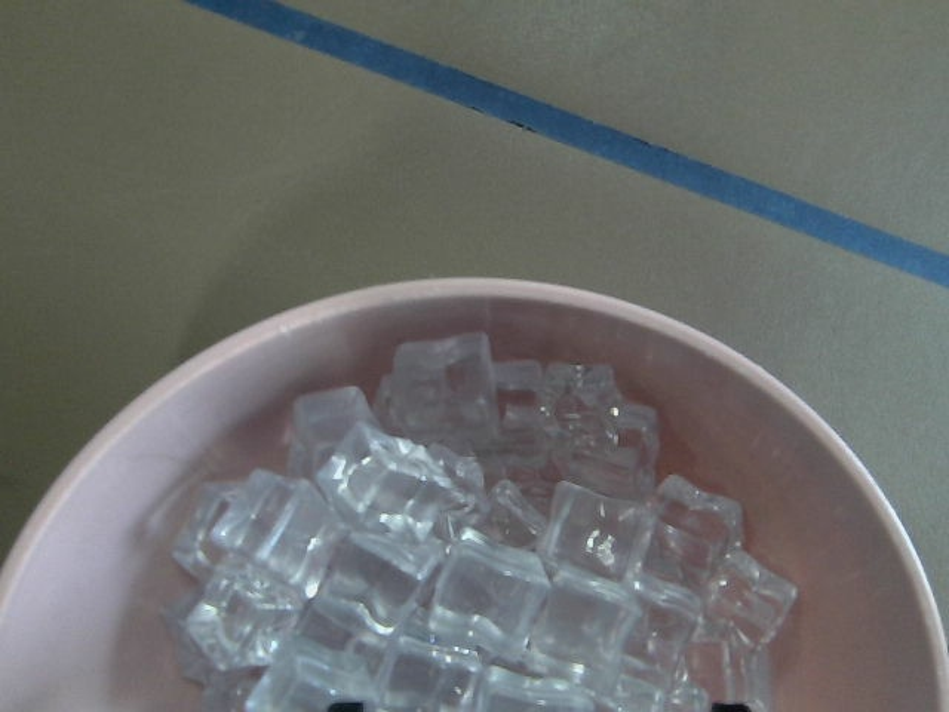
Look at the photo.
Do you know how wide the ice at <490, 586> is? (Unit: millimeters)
The ice at <490, 586>: about 27 millimeters.
